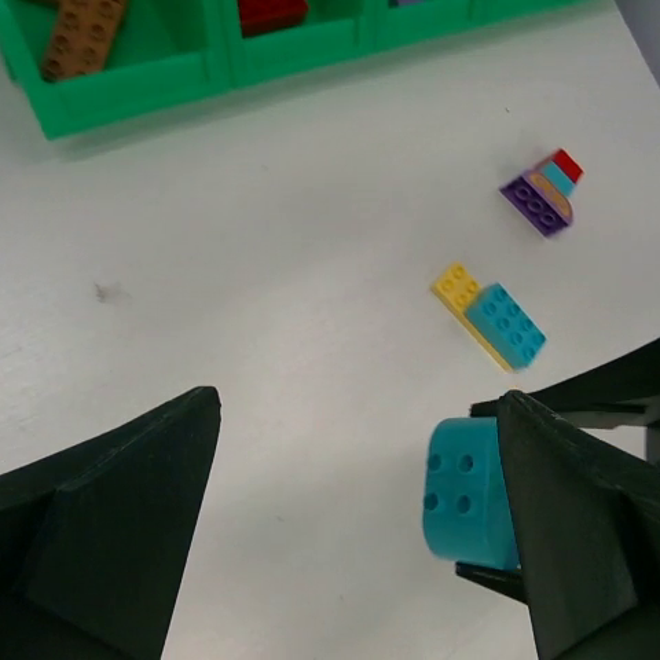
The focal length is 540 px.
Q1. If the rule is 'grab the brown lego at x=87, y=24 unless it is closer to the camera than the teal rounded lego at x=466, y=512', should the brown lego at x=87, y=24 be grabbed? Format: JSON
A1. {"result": "yes"}

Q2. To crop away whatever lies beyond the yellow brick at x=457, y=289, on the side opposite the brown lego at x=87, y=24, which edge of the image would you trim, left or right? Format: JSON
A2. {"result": "right"}

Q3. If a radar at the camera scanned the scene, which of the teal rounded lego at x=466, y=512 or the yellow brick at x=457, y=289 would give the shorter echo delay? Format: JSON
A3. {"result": "the teal rounded lego"}

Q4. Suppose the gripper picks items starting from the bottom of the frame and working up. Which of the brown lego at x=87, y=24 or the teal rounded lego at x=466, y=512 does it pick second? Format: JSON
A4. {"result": "the brown lego"}

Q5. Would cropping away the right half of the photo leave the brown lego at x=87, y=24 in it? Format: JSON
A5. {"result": "yes"}

